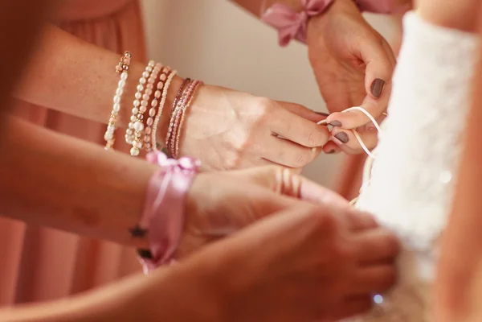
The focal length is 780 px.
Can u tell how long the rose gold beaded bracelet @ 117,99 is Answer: 2.4 inches
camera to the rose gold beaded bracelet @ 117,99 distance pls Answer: 18.9 inches
